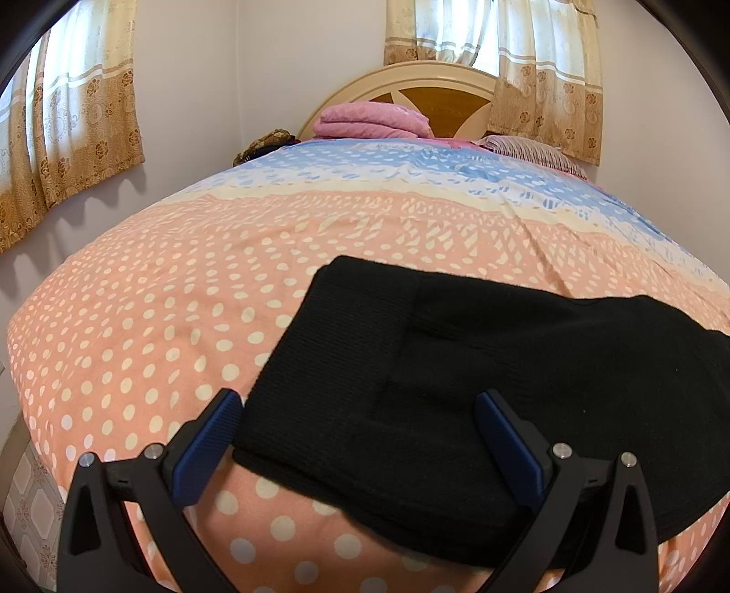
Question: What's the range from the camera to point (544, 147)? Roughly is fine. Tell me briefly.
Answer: It's about 1114 millimetres away.

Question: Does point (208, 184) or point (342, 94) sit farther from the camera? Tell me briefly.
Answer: Point (342, 94) is the more distant one.

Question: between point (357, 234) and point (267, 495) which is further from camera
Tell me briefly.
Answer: Point (357, 234) is further away.

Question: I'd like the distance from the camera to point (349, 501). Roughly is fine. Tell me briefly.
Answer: Its depth is about 79 millimetres.

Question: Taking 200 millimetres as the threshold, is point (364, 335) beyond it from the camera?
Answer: no

